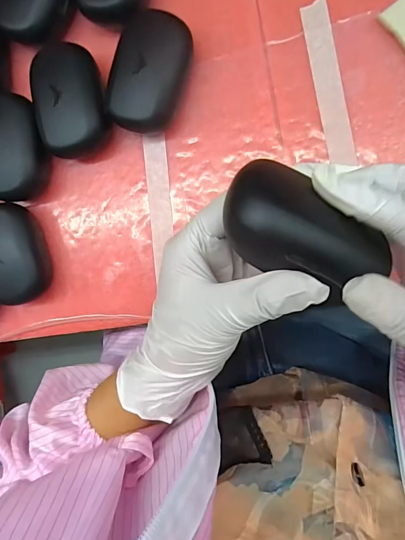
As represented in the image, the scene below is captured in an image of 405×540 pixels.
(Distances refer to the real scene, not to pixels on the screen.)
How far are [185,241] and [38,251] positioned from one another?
17.7 cm

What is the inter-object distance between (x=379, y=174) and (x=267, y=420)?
0.146m

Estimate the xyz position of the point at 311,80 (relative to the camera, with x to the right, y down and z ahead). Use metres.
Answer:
(0.083, -0.143, 0.270)

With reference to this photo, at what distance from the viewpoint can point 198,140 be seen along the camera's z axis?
29.2cm

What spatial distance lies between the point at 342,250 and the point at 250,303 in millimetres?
47

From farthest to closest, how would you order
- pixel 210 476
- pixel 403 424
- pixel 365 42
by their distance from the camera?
pixel 365 42
pixel 403 424
pixel 210 476

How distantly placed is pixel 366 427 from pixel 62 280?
267mm

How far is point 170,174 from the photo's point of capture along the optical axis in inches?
11.74

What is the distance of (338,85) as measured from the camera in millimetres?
268

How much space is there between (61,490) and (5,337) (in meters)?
0.208

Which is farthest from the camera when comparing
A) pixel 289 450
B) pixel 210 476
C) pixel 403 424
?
pixel 403 424

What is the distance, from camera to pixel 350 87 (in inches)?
10.47

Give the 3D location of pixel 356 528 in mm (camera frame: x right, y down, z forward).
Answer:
(72, 121, 169)

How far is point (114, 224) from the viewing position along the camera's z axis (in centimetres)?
31.1

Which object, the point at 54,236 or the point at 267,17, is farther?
the point at 54,236

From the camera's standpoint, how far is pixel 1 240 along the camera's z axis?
0.297 m

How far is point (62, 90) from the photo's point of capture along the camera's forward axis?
27.6 centimetres

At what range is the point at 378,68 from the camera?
261mm

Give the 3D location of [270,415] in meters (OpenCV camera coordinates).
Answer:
(0.039, 0.084, 0.209)

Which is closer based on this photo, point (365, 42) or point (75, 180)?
point (365, 42)

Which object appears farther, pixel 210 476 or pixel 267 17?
pixel 267 17

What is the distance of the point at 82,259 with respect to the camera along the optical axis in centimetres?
32.4

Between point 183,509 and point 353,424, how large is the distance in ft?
0.376
